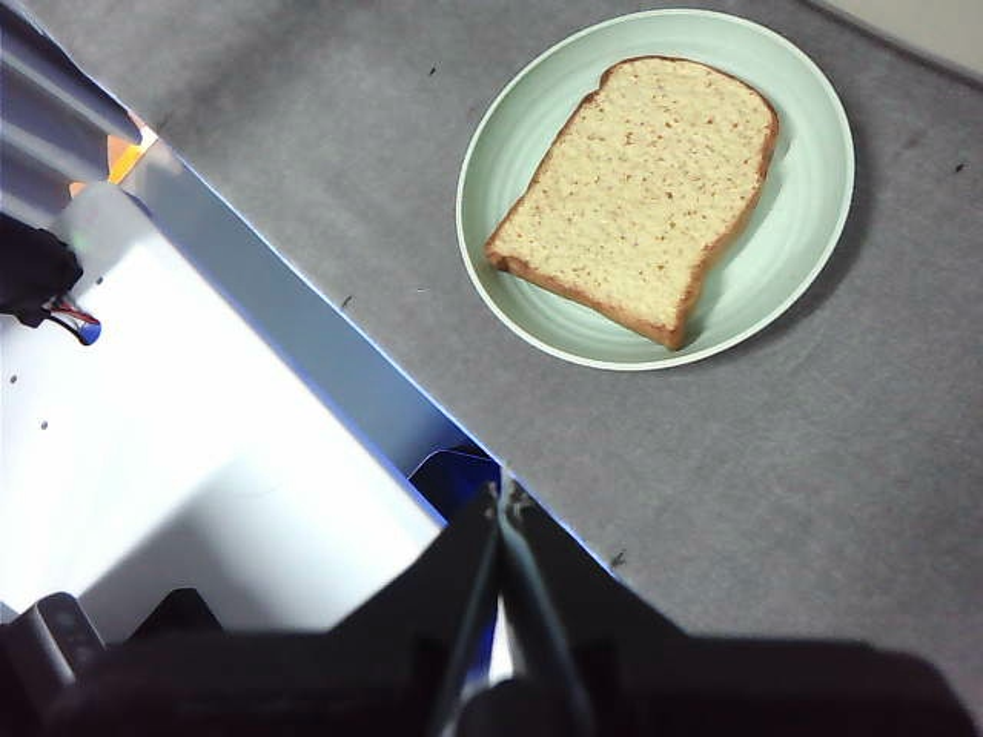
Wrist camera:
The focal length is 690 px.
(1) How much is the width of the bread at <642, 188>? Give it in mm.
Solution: 112
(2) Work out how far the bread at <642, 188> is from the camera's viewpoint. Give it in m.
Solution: 0.361
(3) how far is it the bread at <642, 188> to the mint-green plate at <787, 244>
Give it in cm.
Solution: 7.7
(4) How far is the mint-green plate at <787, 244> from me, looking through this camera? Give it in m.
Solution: 0.345
